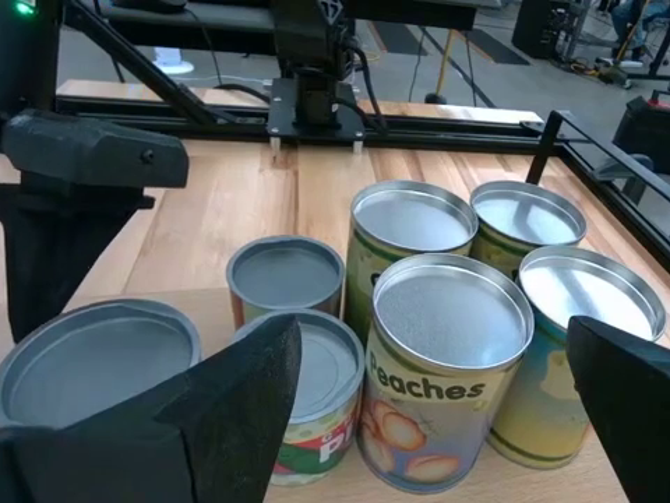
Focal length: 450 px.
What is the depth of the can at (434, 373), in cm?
18.5
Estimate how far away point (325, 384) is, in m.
0.203
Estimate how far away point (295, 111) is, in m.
0.616
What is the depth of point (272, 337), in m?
0.091
